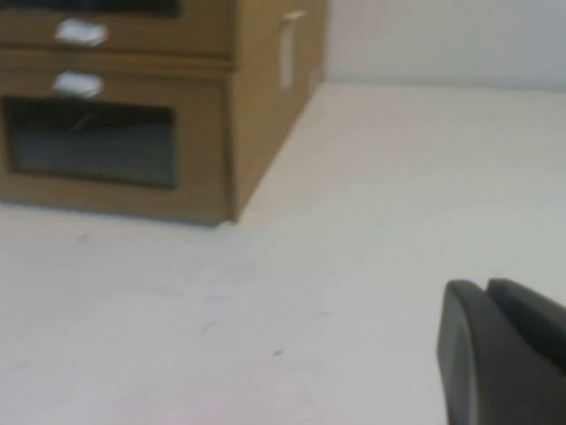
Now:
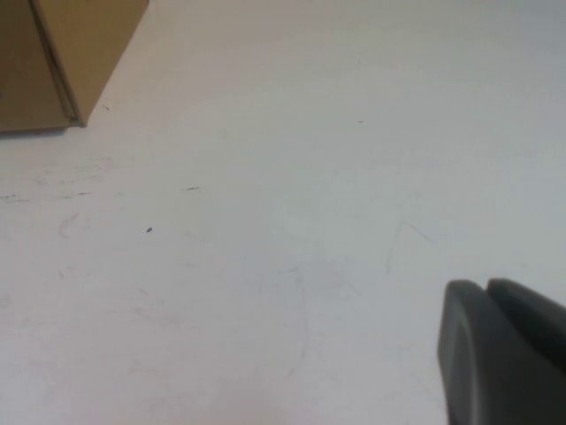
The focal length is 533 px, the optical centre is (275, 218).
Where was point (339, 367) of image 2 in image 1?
out of view
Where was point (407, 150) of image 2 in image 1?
hidden
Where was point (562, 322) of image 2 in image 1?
on the gripper
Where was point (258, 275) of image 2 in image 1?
out of view
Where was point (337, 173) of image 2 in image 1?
hidden
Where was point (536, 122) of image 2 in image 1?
out of view
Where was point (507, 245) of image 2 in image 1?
out of view
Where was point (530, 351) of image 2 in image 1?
on the gripper
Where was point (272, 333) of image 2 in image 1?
out of view
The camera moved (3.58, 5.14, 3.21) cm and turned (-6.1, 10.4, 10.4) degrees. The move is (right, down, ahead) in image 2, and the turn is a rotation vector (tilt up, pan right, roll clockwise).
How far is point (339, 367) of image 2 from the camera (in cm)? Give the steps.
In image 1: out of view, so can't triangulate
Depth ≈ 25.6 cm
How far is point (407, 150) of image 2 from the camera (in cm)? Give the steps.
In image 1: hidden, so can't triangulate
Depth ≈ 38.7 cm
